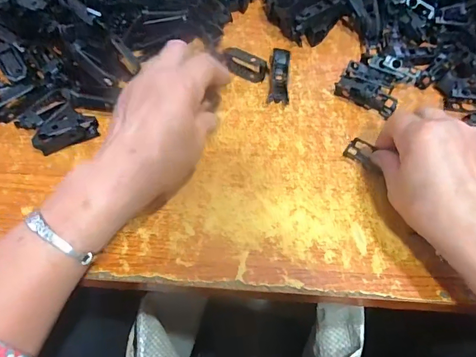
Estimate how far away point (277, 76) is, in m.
0.384
